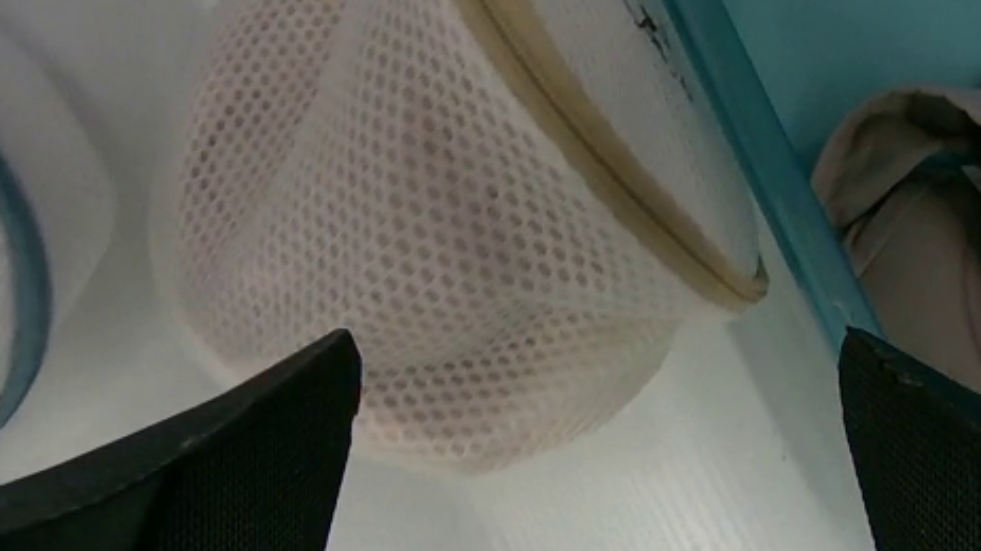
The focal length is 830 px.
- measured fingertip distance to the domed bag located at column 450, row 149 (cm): 5.3
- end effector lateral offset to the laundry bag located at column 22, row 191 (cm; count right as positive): -14.3
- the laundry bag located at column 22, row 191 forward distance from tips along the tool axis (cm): 6.1
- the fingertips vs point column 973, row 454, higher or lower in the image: higher
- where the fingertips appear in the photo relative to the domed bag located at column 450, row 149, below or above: below
